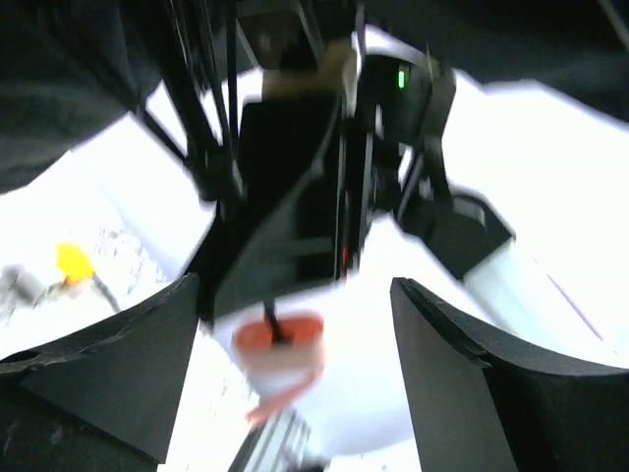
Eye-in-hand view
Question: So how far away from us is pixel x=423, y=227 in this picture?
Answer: 0.301 m

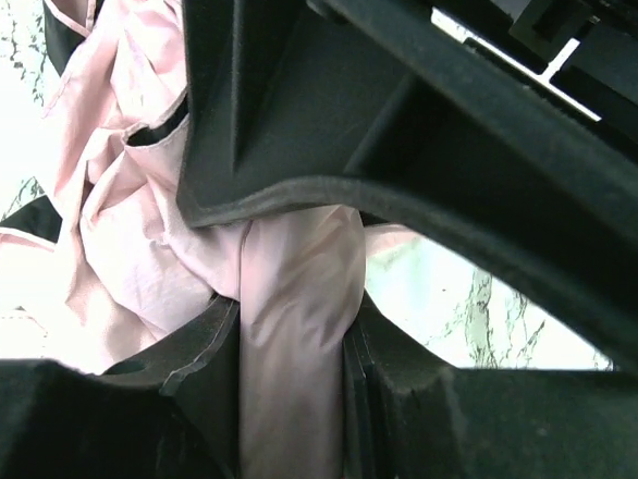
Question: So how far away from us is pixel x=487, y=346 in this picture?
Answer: 0.194 m

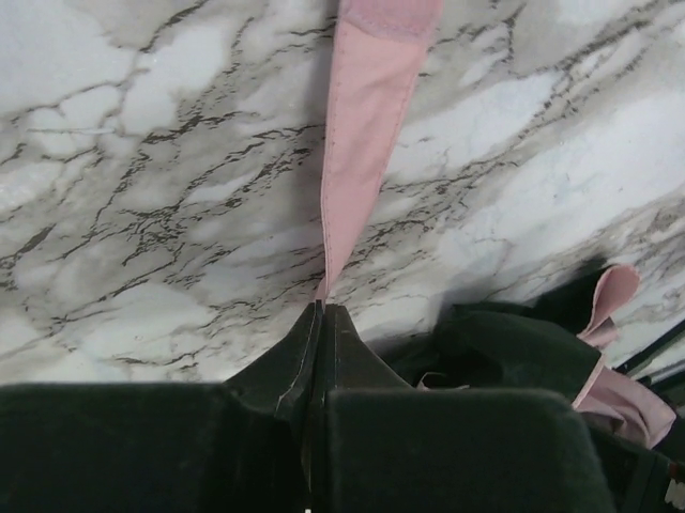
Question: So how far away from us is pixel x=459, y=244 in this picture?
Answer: 0.173 m

